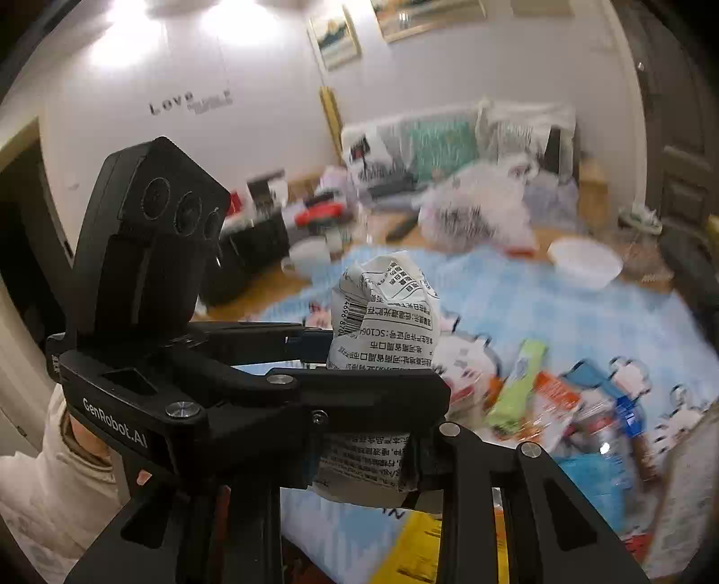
Estimate how far the green packet @ (x=517, y=382) lies from the white bowl @ (x=584, y=265) in the physical scene.
31.1 cm
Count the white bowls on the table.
one
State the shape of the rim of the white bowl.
round
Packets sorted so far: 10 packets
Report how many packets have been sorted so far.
10 packets
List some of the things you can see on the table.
blue cloth, white bowl, plastic bag, green packet, white mug
